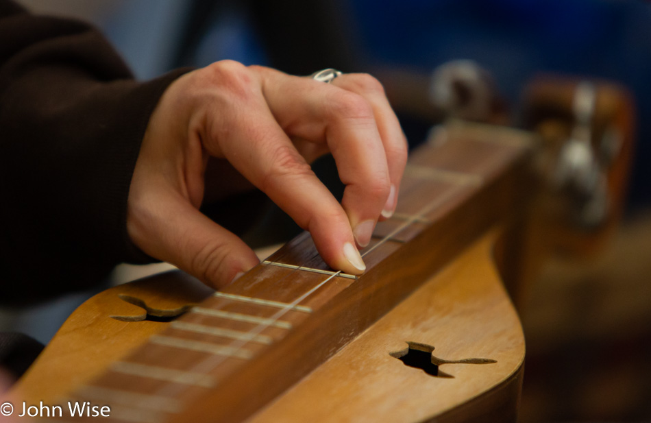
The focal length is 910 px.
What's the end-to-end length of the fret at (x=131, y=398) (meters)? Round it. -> 0.04
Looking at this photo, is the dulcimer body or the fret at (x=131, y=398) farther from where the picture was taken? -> dulcimer body
